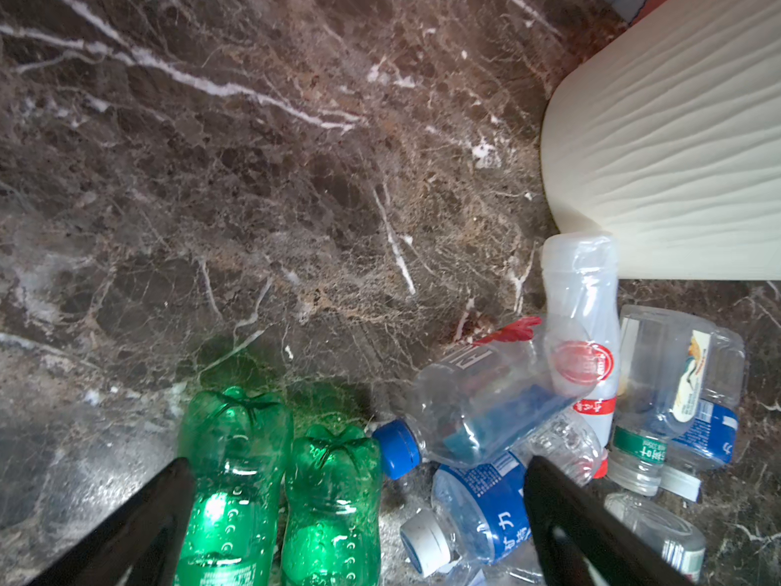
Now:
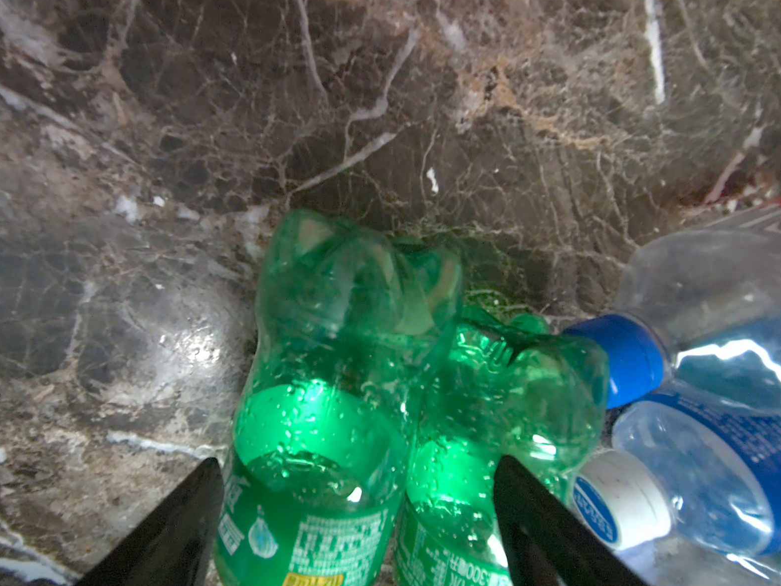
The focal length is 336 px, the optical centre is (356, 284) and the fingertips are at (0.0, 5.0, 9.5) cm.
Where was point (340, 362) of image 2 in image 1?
[223, 477]
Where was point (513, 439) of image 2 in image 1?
[325, 505]
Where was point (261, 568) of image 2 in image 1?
out of view
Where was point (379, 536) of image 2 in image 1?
[251, 583]
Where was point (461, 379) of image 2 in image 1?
[301, 474]
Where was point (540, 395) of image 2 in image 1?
[336, 476]
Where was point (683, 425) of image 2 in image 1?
[453, 482]
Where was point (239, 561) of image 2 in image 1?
out of view
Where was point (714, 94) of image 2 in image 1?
[442, 285]
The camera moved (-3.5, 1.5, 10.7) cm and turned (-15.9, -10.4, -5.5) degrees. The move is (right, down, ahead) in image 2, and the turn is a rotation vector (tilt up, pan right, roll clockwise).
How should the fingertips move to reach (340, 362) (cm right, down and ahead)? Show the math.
Same point in image 1: (223, 477)
Lens distortion: small
Corrected for the turn = (223, 477) rotated by (15.9, 10.4, 5.5) degrees = (288, 353)
Parallax in x = 288 - 340 = -52 px
Pixels from centre = 288 - 356 = -68 px
Depth = (focal length * move right - pixels from centre * move ahead) / parallax = (336 * (-3.5) - (-68) * 10.7) / (-52) = (-1176 - (-727.6)) / (-52) = -448.4 / (-52) = 8.6 cm
Right of the camera = (x - centre x) * depth / focal length = (340 - 356) * 8.6 / 336 = -0.4 cm
Down from the camera = (y - centre y) * depth / focal length = (362 - 284) * 8.6 / 336 = 2.0 cm
Offset = (right, down, depth) - fingertips = (-0.4, 2.0, 8.6) - (0.0, 5.0, 9.5) = (-0.4, -3.0, -0.9) cm
Between the fingers? no
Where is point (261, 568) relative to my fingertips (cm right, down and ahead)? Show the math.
Same point in image 1: out of view, so can't triangulate
Estimated depth ≈ 9.0 cm
Right of the camera ≈ -2.6 cm
Down from the camera ≈ 7.1 cm
Offset = (right, down, depth) - fingertips = (-2.6, 7.1, 9.0) - (0.0, 5.0, 9.5) = (-2.6, 2.1, -0.5) cm
Between the fingers? maybe
